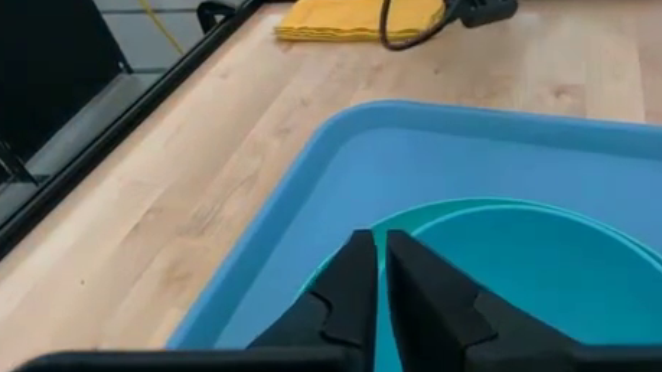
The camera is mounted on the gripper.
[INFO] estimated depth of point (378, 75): 0.545 m.
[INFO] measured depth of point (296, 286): 0.355 m.
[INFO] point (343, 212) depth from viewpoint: 0.398 m.
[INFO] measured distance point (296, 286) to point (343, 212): 0.078 m.
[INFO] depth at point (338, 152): 0.455 m.
